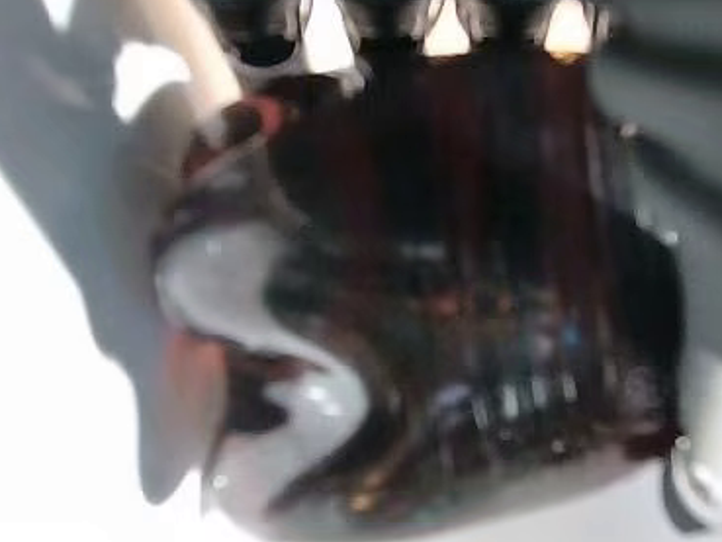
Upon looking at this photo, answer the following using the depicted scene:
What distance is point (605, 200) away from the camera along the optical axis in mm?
75

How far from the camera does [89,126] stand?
115 mm

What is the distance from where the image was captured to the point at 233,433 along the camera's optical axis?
84 mm

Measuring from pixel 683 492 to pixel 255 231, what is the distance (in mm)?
68

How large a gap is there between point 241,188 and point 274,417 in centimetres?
3.0

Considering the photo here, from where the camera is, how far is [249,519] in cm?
8.5

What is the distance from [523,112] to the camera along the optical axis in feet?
0.257

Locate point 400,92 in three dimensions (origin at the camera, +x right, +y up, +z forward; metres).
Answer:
(0.005, 0.022, 0.083)

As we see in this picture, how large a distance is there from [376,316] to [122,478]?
0.354ft

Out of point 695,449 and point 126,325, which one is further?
point 126,325

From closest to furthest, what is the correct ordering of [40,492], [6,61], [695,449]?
[695,449] < [6,61] < [40,492]

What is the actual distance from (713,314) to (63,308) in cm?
11.2

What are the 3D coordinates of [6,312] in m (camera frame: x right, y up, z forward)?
(-0.065, -0.009, 0.128)

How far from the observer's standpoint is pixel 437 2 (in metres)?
0.082

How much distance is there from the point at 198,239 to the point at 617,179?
0.174 ft

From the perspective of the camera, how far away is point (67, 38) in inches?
4.34

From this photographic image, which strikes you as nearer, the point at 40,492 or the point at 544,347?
the point at 544,347

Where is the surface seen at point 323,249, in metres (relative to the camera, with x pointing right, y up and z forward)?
(-0.004, 0.003, 0.081)

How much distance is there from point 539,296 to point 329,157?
0.032 metres

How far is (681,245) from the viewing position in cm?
5.9

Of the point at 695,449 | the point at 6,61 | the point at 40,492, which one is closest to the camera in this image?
the point at 695,449

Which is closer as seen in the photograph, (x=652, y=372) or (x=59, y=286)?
(x=652, y=372)

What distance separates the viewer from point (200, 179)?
0.086m
